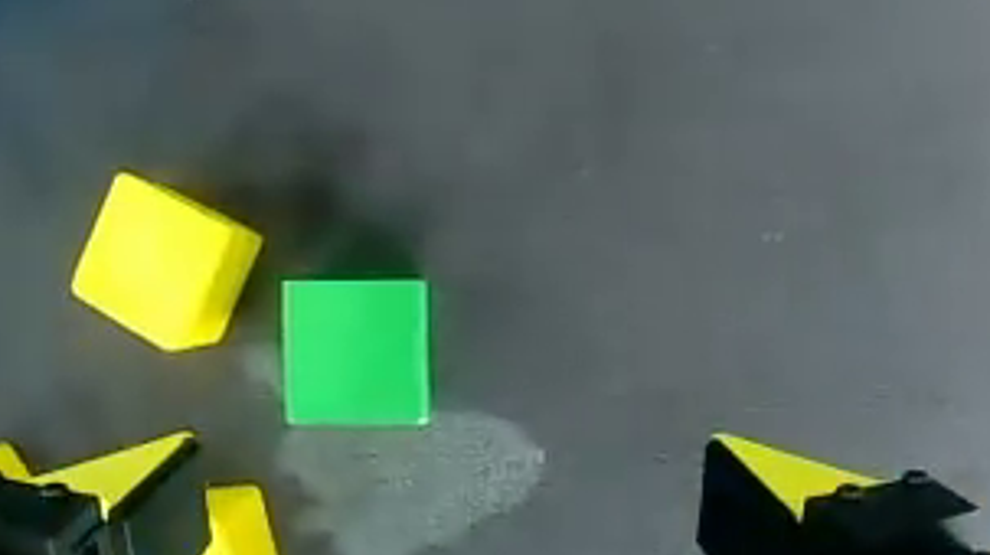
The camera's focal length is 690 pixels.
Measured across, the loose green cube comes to 3.0 centimetres.
